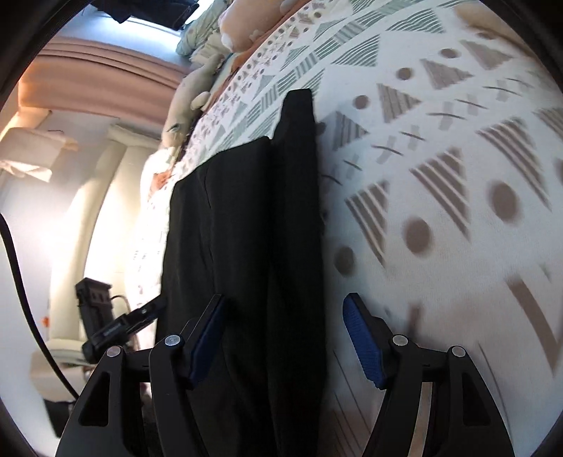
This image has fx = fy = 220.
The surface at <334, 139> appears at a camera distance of 6 in.
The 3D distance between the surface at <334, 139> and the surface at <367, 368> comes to 6 in.
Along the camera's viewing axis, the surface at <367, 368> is 3 in out.
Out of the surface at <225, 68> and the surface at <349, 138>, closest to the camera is the surface at <349, 138>.
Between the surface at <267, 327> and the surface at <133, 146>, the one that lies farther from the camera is the surface at <133, 146>.
